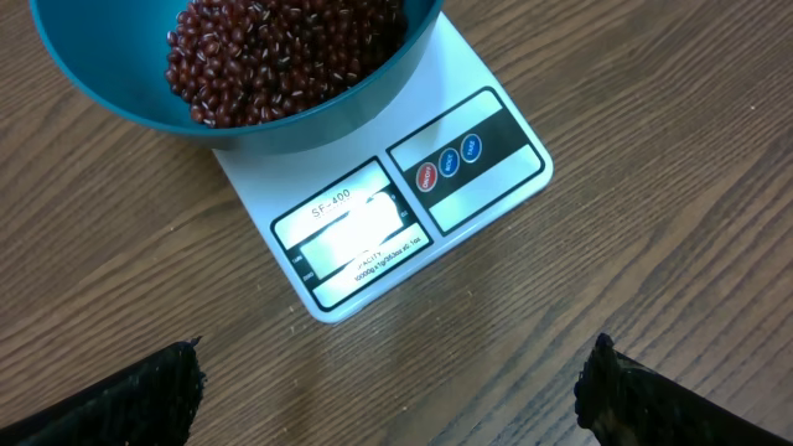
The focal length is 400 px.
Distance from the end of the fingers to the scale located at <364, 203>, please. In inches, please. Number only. 5.0
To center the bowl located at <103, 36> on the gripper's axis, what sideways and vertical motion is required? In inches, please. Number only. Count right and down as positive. -5.1, -2.7
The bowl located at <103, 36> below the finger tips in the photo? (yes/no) no
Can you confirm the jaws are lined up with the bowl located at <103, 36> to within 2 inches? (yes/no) no
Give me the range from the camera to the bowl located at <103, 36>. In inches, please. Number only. 6.9
